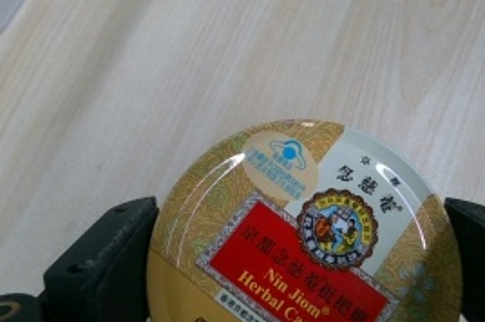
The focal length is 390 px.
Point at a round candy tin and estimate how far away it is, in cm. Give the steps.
Position in the image: (304, 270)
Endpoints: (149, 267), (458, 267)
Apparent size = 458 - 149 = 309 px
Real size ≈ 6.5 cm
Depth = focal length × real size / apparent size = 390 × 6.5 / 309 = 8.2 cm
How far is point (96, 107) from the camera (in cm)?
14.9
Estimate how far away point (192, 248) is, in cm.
8.2
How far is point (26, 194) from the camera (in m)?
0.140
